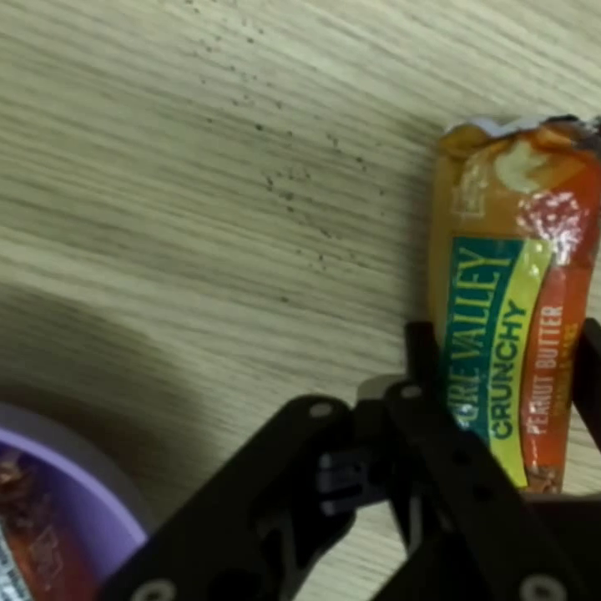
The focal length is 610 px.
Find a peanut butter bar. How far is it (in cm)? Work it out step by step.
Location: (519, 312)
Opposite edges: (427, 278), (585, 307)
Span in pixels = √((585 − 427)² + (307 − 278)²) = 161 px
Physical span ≈ 3.8 cm
Depth = focal length × physical span ÷ span in pixels = 610 × 3.8 ÷ 161 = 14.4 cm
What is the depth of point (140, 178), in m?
0.154
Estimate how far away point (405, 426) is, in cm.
11.1
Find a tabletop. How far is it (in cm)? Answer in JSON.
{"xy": [102, 168], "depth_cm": 15.2}
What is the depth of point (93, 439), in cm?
17.3
